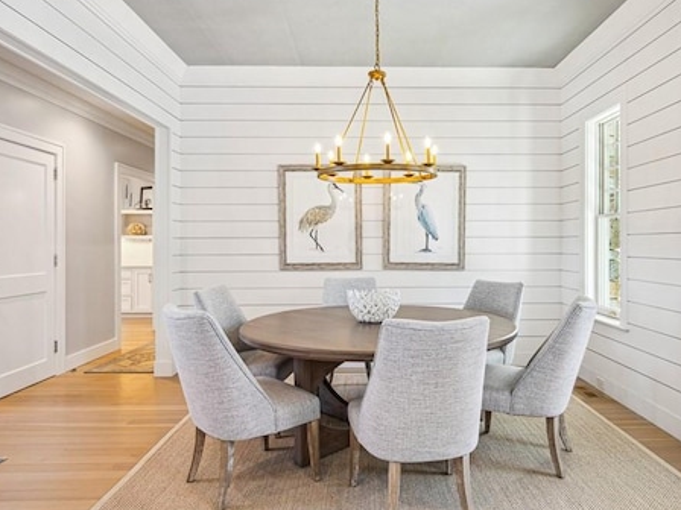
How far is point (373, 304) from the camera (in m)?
2.91
